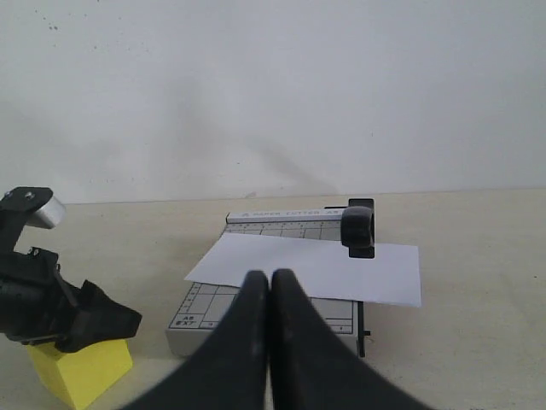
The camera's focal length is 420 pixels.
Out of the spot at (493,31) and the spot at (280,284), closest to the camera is the spot at (280,284).
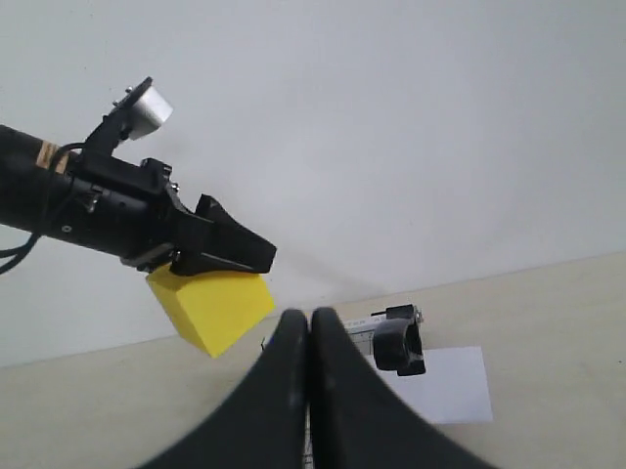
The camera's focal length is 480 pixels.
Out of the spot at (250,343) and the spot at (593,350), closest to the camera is the spot at (593,350).
